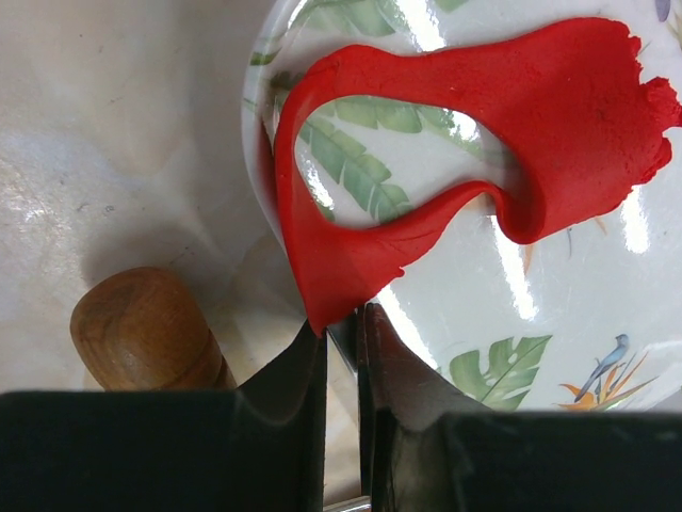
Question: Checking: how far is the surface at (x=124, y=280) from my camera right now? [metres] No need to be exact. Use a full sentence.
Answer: The surface at (x=124, y=280) lies at roughly 0.11 m from the camera.

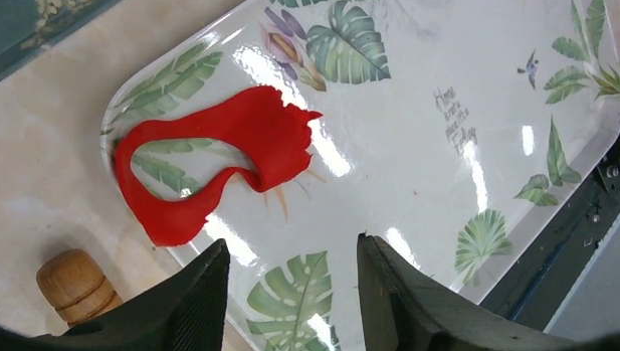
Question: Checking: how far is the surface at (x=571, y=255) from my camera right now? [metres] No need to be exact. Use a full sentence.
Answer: The surface at (x=571, y=255) lies at roughly 0.47 m from the camera.

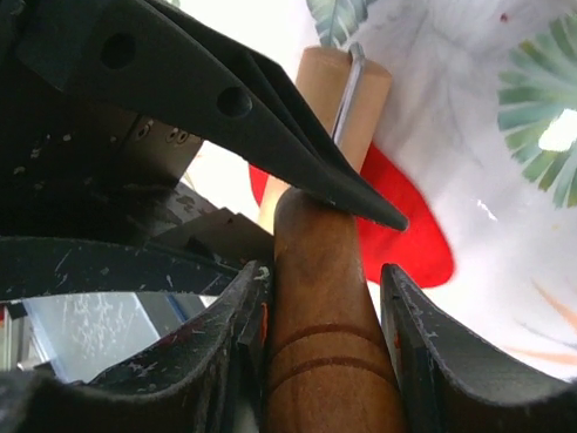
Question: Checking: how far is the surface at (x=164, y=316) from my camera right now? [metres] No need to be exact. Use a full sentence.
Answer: The surface at (x=164, y=316) lies at roughly 0.48 m from the camera.

